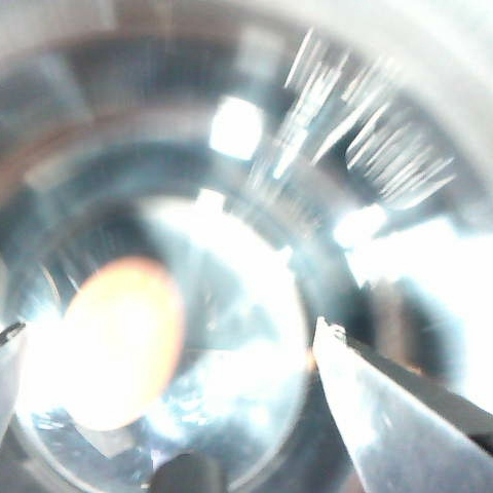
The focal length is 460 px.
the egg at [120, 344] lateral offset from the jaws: 2.9 cm to the left
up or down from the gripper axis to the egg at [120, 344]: down
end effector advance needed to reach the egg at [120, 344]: 8.0 cm
